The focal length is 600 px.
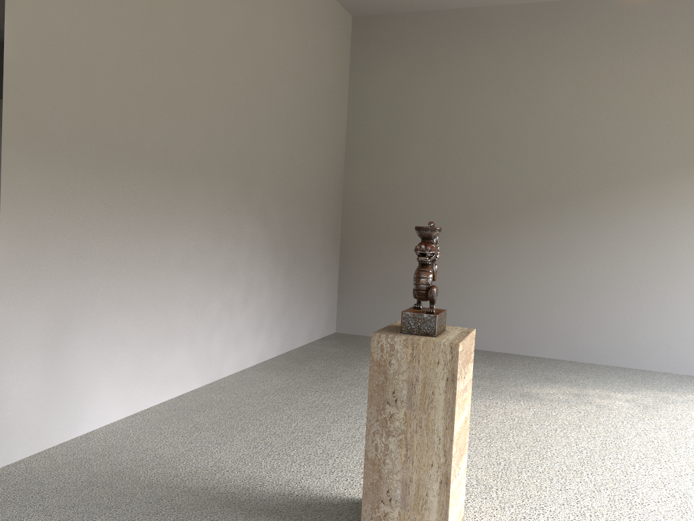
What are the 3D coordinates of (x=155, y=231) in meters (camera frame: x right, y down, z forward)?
(-1.02, -0.12, 3.21)

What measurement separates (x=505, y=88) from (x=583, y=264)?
1.64 m

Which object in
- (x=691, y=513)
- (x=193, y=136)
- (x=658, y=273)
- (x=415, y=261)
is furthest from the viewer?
(x=415, y=261)

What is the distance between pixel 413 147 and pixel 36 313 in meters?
3.73

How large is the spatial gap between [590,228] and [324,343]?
2439mm

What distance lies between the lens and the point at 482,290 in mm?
5302

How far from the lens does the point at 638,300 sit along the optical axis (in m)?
4.87

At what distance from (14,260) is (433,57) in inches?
160

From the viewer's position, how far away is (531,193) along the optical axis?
5136 mm

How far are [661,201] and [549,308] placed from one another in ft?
4.00

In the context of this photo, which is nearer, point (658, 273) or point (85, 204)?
point (85, 204)

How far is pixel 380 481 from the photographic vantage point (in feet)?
6.47

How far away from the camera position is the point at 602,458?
286 centimetres

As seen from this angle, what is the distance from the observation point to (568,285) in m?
5.05

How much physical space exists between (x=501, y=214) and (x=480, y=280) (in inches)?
23.7

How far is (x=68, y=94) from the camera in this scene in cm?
260

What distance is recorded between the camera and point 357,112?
5667mm

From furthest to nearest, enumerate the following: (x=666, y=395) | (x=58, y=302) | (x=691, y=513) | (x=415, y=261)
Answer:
(x=415, y=261)
(x=666, y=395)
(x=58, y=302)
(x=691, y=513)

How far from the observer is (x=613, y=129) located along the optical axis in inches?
193

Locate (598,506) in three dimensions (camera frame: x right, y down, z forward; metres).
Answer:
(0.98, 0.98, 2.35)

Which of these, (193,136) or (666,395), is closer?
(193,136)

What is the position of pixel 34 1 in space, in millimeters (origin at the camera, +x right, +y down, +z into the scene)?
(-1255, -1015, 2416)

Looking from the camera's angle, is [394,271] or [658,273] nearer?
[658,273]
